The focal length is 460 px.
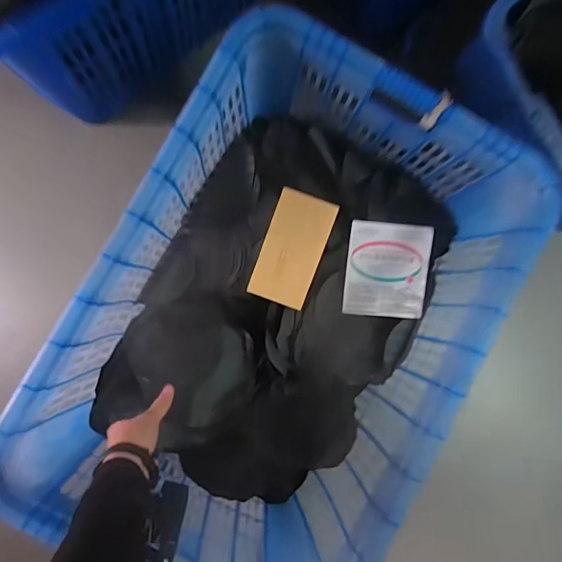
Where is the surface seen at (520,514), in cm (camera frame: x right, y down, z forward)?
(85.3, 83.1, 163.7)

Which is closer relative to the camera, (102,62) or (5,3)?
(5,3)

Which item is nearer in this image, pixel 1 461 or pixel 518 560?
pixel 1 461

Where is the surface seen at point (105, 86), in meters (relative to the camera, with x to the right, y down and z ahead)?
(-0.326, -0.360, 0.853)

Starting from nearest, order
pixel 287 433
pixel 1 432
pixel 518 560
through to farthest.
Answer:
1. pixel 1 432
2. pixel 287 433
3. pixel 518 560

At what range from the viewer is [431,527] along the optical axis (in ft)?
5.208

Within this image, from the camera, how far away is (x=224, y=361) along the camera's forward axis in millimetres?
853

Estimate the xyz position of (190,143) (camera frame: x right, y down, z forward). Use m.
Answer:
(-0.120, -0.182, 0.606)

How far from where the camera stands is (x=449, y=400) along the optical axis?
2.006 feet

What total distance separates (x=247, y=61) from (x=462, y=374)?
530 mm

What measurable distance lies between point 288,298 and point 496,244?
34.6 cm

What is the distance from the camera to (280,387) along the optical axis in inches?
32.24

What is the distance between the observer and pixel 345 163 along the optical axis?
80.3cm

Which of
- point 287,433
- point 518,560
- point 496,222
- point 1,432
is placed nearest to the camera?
point 1,432

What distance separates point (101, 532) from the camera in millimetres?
460

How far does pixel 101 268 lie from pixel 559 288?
1556mm

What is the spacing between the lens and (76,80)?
761mm

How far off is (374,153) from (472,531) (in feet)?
5.176

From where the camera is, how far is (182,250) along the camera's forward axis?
2.648 ft

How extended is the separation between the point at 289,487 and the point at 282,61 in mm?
756

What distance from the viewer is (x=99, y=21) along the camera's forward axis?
68.0 cm

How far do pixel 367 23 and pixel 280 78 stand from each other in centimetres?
32.6

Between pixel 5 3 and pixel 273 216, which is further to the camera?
pixel 273 216
